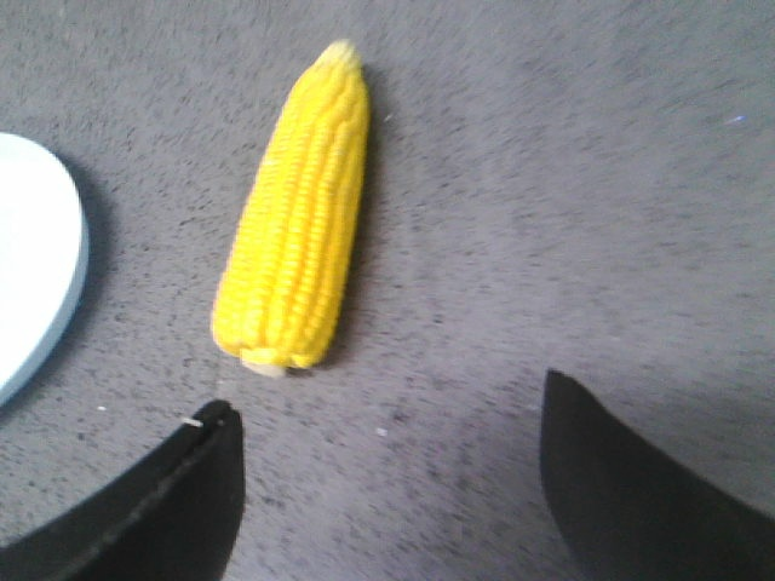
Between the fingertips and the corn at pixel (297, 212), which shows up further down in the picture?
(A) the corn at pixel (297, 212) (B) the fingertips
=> B
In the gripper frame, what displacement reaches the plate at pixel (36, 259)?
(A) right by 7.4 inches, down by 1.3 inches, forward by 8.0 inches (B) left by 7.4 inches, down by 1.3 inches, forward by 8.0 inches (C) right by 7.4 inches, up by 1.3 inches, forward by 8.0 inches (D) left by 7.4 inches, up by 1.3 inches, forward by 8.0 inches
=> B
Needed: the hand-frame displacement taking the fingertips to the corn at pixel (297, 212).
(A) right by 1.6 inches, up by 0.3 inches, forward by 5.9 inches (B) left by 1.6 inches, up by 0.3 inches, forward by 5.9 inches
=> B
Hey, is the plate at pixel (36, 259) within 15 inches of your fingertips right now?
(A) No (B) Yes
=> B
